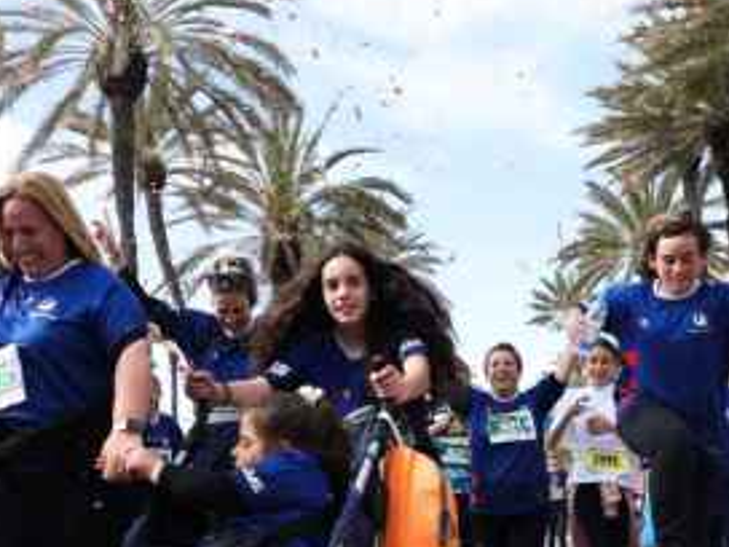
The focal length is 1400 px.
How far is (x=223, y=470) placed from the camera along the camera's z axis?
3.85 metres

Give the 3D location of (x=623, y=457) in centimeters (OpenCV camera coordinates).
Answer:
(155, 111, 860)

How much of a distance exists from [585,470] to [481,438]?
0.67 meters

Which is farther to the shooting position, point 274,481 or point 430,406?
point 430,406

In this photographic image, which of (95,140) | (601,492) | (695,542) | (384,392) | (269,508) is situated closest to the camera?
(269,508)

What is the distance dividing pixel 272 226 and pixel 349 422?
27.4 metres

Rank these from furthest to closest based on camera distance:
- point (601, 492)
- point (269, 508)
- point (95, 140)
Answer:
point (95, 140) > point (601, 492) > point (269, 508)

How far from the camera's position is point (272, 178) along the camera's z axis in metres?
31.6

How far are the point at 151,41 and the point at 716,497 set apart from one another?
17853mm

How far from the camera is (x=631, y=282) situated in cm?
659

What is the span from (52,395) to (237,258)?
3432 millimetres

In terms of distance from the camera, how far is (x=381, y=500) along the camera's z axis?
12.4ft

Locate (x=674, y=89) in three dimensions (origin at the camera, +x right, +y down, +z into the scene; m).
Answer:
(5.80, -3.46, 26.98)

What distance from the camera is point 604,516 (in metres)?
8.33

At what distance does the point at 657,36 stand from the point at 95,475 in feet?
77.4

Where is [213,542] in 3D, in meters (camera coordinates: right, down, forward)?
(-0.42, 0.75, 3.88)

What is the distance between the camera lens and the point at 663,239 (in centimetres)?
647

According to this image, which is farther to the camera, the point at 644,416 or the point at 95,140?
the point at 95,140

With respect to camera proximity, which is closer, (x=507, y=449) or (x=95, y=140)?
(x=507, y=449)

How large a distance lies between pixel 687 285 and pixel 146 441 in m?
3.26

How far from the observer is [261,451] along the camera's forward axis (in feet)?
12.9

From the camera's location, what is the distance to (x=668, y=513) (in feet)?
19.7

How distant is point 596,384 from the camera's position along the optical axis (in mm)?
9593
